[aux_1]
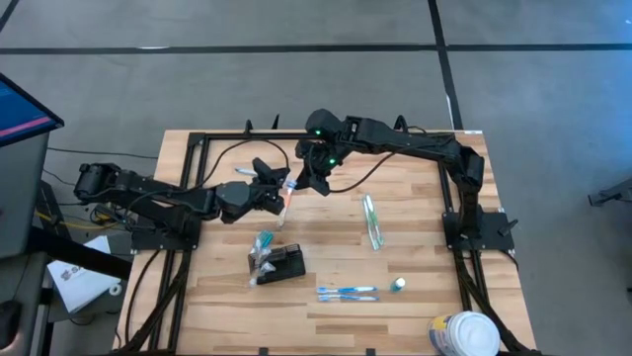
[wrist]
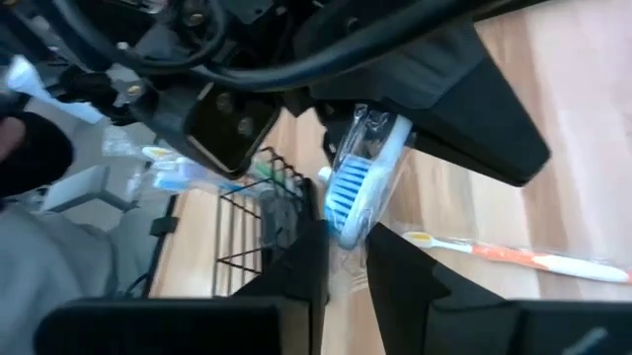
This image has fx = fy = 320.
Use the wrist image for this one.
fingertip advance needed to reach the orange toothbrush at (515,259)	14.6 cm
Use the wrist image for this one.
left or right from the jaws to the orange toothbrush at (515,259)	right
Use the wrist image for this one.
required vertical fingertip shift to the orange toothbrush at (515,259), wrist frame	11.1 cm down
